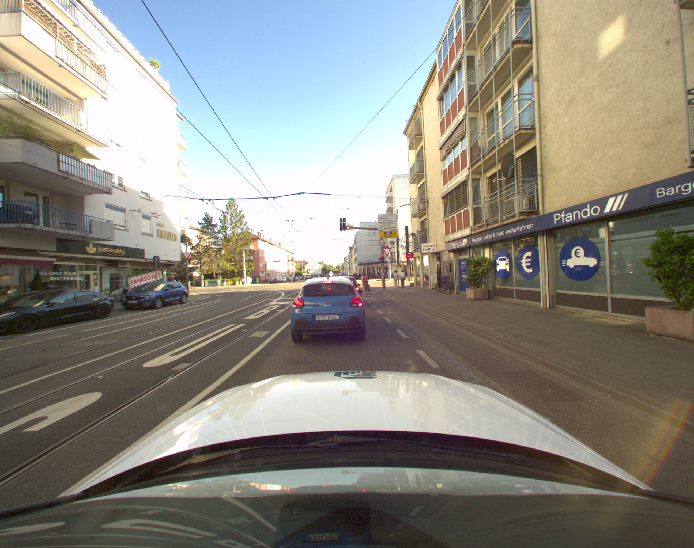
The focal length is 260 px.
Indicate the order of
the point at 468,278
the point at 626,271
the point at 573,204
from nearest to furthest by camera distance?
the point at 626,271 → the point at 573,204 → the point at 468,278

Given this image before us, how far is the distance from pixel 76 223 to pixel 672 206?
82.7 feet

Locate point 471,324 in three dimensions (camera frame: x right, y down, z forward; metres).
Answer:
(3.12, 1.34, 6.77)

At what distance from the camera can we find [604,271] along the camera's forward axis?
6.50 meters

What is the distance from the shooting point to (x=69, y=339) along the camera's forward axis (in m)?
7.39

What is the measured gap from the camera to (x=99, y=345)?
634cm

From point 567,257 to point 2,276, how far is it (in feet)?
75.3

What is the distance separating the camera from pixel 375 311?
10692 millimetres

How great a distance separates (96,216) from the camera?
1602 centimetres

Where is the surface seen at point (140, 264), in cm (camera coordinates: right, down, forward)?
(-1748, -67, 2151)

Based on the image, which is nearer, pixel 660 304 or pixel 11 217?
pixel 660 304

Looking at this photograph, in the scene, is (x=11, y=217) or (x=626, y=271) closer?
(x=626, y=271)

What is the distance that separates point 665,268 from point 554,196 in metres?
4.10

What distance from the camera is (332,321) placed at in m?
5.65

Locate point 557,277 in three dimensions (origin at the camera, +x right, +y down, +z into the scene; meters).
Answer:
(6.42, 0.14, 8.09)

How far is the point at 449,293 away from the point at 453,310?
6.55 metres

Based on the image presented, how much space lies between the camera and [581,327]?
18.7 feet

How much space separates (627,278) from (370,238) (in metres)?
68.9

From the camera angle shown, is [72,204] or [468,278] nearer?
[468,278]

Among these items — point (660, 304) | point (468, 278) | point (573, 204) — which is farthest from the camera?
point (468, 278)

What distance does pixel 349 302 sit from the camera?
228 inches

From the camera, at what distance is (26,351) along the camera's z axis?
6023mm

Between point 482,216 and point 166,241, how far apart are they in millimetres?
24344
